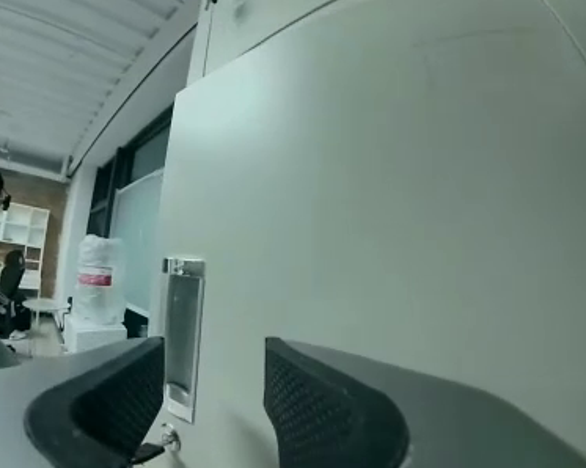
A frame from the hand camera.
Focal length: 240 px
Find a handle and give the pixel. (181, 333)
